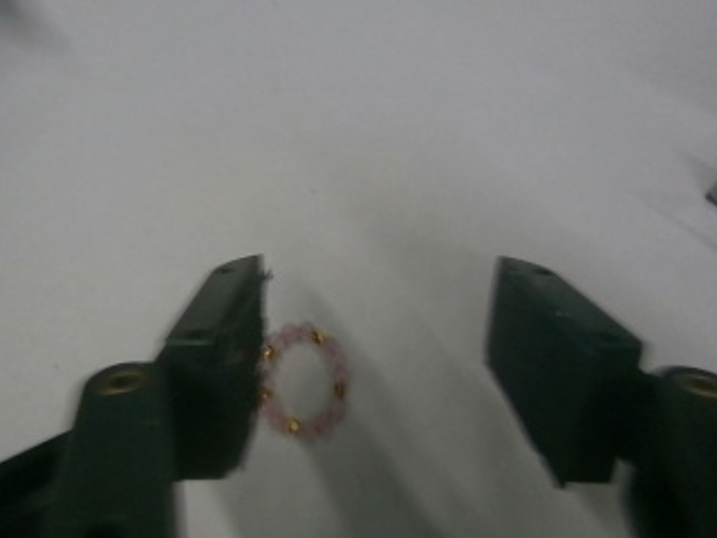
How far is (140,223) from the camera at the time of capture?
14.9 cm

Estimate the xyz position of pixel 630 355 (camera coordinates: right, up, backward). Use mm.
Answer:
(37, -12, -68)

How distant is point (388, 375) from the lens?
12.2 cm

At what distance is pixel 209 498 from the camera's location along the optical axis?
0.109 meters

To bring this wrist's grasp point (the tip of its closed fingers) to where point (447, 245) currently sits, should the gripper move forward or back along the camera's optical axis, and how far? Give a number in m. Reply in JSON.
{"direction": "forward", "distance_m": 0.027}

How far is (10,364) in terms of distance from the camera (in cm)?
12.7

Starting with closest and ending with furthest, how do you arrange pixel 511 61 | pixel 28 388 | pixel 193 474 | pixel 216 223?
pixel 193 474 < pixel 28 388 < pixel 216 223 < pixel 511 61

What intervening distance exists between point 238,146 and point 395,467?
113 mm

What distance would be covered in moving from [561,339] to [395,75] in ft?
0.435

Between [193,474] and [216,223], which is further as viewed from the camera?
[216,223]

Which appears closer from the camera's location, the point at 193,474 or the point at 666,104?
the point at 193,474

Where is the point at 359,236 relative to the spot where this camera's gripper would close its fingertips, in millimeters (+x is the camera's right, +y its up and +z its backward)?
(-2, 16, -30)

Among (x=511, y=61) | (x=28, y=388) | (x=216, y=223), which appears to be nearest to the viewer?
(x=28, y=388)

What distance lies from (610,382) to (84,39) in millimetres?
231

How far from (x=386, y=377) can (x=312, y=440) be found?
0.92 inches

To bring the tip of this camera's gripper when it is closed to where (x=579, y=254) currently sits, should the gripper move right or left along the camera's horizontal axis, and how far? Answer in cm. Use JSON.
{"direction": "right", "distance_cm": 5.8}

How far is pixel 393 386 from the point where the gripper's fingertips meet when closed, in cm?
2.4

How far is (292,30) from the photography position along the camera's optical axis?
0.641 ft

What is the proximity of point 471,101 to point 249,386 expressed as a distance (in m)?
0.129

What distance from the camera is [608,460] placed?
7.2cm

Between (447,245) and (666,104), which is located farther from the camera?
(666,104)

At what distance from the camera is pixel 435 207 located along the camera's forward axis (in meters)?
0.147

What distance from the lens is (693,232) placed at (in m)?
0.139

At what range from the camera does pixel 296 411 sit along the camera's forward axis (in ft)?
0.386

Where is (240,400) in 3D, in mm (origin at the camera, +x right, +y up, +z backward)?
(-19, -21, -76)

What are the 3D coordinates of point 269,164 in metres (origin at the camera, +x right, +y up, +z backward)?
(-0.029, 0.034, -0.159)

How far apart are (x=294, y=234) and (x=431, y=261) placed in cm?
4.1
